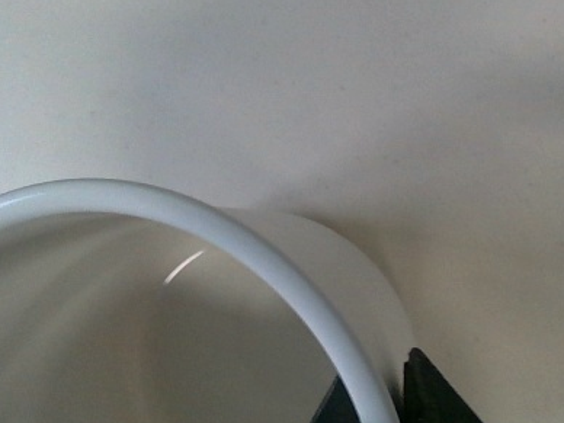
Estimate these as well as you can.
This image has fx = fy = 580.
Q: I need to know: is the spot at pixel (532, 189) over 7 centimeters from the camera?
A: Yes.
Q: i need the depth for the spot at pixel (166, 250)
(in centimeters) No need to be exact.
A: Around 16 centimeters.
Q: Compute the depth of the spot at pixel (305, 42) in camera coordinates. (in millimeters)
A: Around 159 millimeters.
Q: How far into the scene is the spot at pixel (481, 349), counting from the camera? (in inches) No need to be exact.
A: Around 6 inches.
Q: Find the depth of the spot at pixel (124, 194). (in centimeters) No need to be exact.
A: Around 8 centimeters.
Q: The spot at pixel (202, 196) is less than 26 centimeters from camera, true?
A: Yes.
